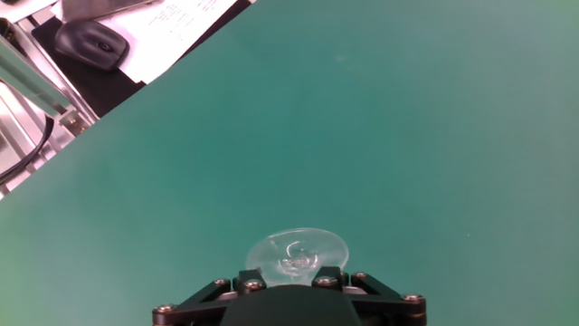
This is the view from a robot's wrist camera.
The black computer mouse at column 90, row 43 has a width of 0.061m.
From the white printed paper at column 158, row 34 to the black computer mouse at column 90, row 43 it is 0.089m.
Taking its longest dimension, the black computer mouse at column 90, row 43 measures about 0.099m.
